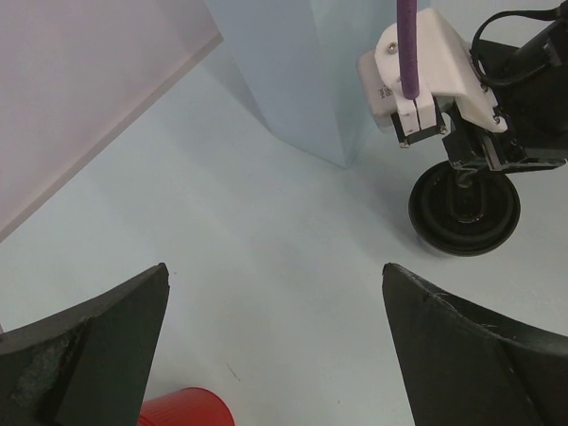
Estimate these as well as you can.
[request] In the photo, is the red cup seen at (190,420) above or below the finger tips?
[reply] Below.
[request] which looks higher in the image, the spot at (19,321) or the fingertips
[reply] The fingertips.
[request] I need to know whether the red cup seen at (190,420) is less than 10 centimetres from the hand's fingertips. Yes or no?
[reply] No.
